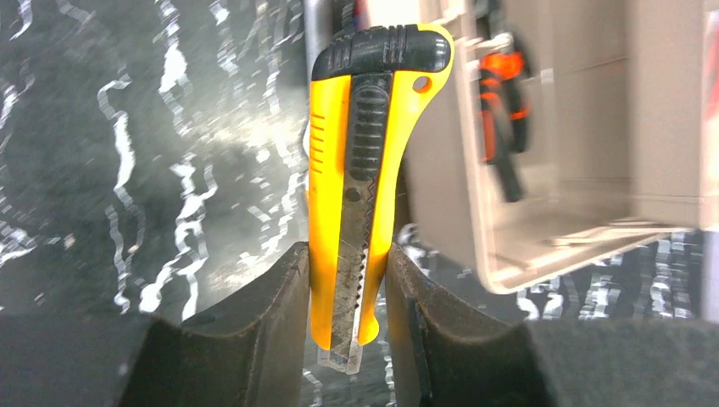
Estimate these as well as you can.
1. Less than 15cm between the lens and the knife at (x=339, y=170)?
Yes.
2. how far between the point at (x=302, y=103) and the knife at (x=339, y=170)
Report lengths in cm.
Approx. 19.3cm.
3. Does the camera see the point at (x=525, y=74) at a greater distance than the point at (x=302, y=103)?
Yes.
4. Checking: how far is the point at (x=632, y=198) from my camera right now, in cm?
Approx. 28.4cm.
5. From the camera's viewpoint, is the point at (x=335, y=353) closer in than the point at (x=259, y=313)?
No.
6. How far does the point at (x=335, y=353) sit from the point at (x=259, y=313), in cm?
Approx. 8.6cm.
